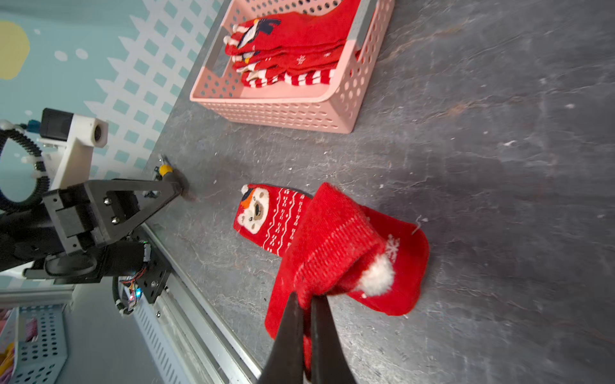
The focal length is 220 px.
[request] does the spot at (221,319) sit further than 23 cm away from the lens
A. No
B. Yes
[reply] B
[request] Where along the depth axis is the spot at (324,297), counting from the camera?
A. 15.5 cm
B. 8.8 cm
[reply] B
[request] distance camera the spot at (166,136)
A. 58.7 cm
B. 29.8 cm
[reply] A
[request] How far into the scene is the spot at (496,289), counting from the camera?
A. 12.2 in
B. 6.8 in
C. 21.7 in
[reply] B
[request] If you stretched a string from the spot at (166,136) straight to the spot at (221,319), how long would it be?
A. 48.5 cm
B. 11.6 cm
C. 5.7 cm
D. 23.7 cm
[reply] A
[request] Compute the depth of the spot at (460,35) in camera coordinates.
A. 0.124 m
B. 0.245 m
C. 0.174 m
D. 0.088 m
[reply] B
